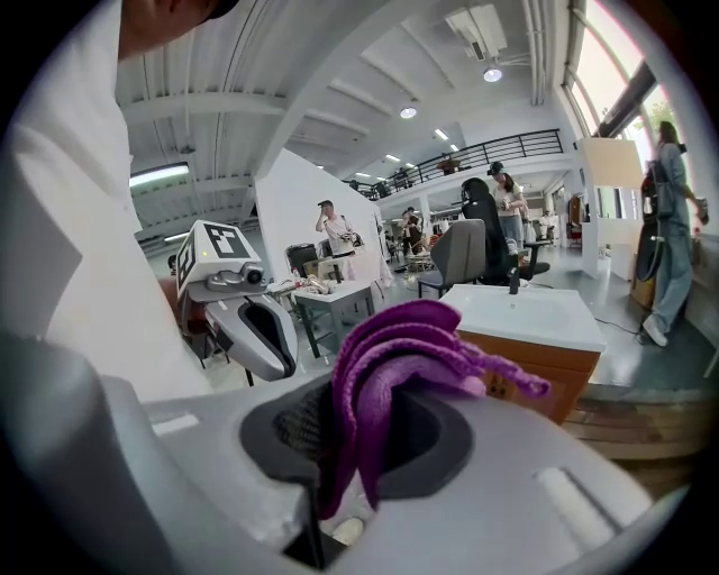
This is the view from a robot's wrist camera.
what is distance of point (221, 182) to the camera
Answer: 236.4 cm, roughly.
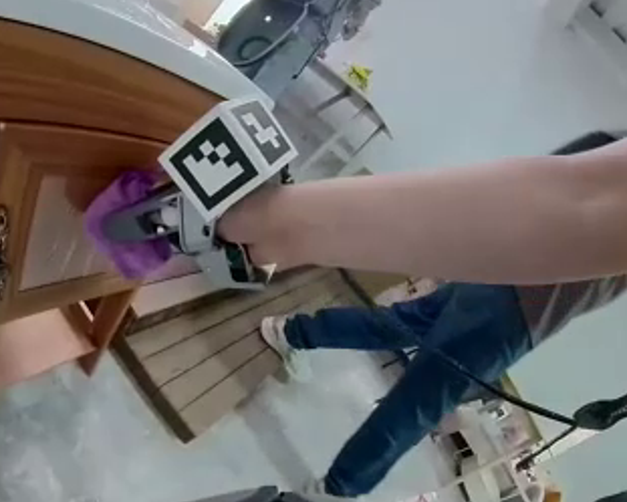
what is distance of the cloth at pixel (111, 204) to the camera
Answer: 28.9 cm, roughly.
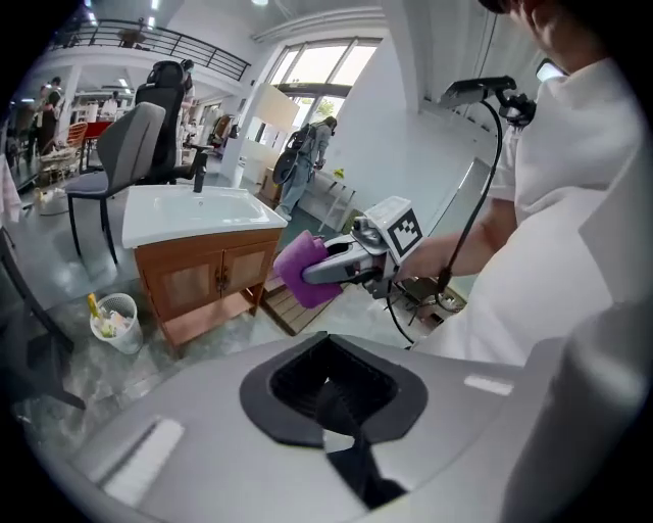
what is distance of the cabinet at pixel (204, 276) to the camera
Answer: 53.2 cm, roughly.
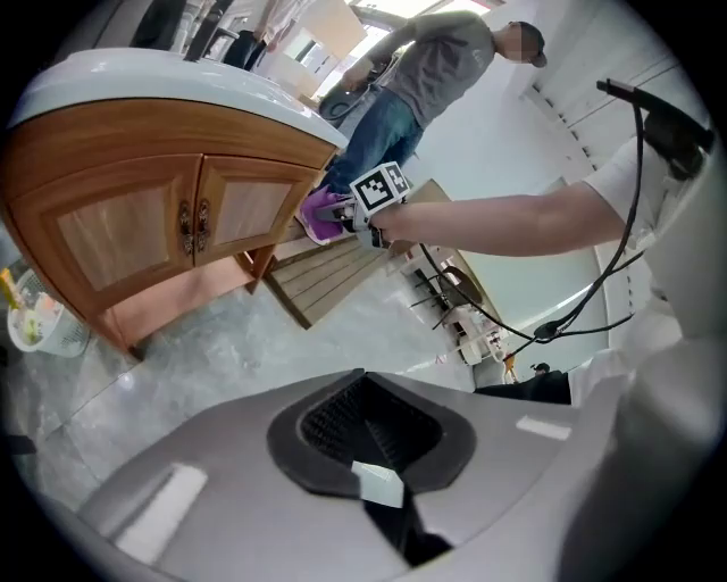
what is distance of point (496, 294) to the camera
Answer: 233.7 cm, roughly.
